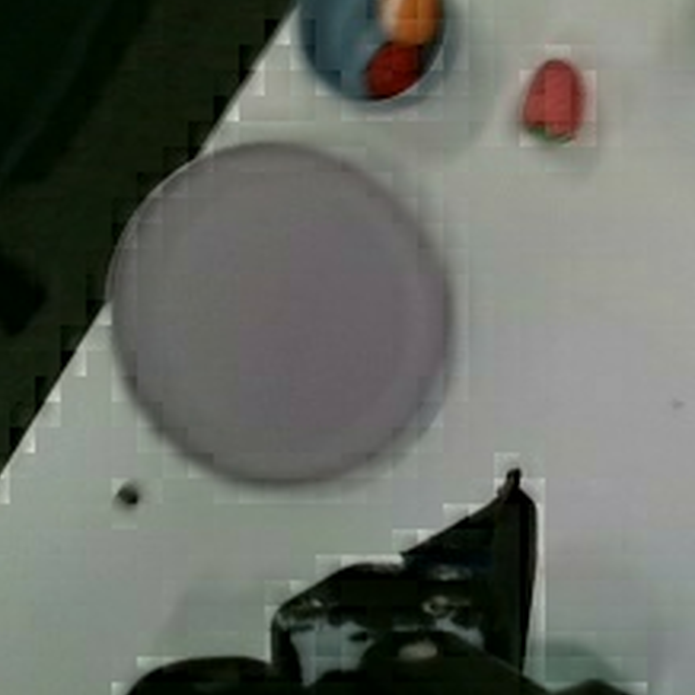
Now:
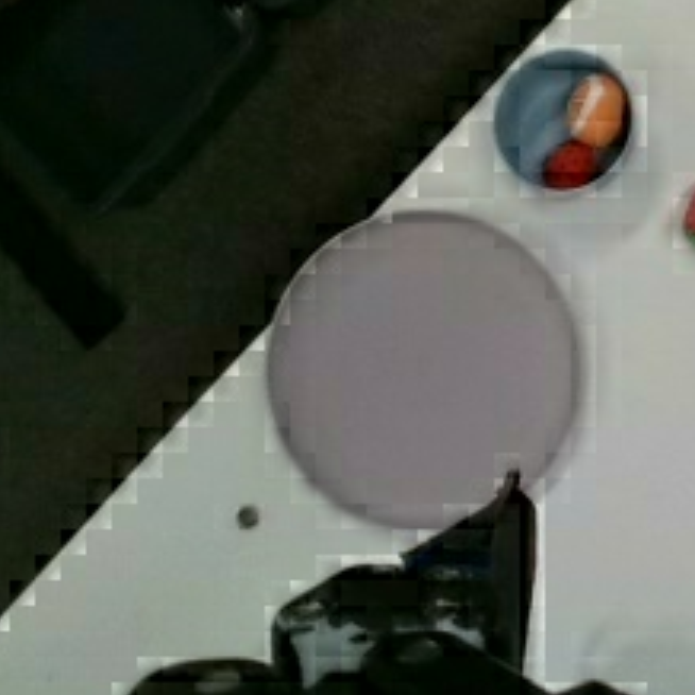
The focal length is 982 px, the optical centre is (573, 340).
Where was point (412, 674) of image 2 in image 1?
on the gripper
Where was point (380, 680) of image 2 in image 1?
on the gripper
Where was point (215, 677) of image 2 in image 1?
on the gripper
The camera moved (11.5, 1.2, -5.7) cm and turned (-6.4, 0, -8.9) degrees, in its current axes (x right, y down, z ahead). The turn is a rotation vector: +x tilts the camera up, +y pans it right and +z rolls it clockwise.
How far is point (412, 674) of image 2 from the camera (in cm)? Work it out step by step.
Same point in image 1: it moves with the camera, so can't triangulate
Estimated depth ≈ 9.7 cm
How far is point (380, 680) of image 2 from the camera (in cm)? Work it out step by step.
Same point in image 1: it moves with the camera, so can't triangulate
Estimated depth ≈ 9.8 cm
